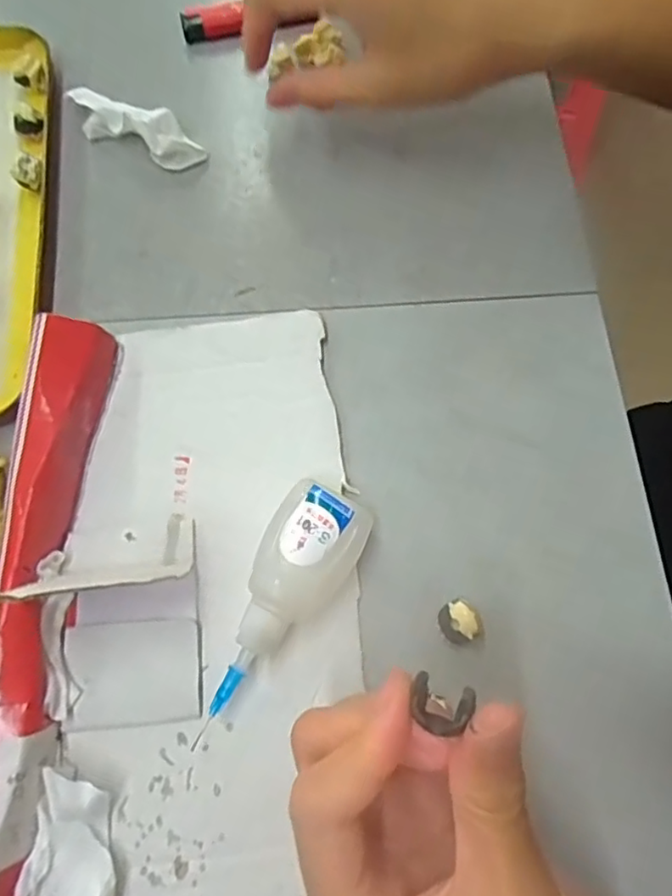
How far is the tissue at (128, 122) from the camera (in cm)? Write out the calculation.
Edges: (66, 96), (206, 151)
Physical span ≈ 7.9 cm
Span in pixels = √((206 − 66)² + (151 − 96)²) = 150 px
Focal length ≈ 610 px
Depth = focal length × physical span ÷ span in pixels = 610 × 7.9 ÷ 150 = 32.1 cm
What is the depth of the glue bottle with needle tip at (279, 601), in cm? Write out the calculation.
Edges: (335, 493), (192, 751)
Physical span ≈ 11.4 cm
Span in pixels = √((335 − 192)² + (751 − 493)²) = 295 px
Depth = focal length × physical span ÷ span in pixels = 610 × 11.4 ÷ 295 = 23.6 cm
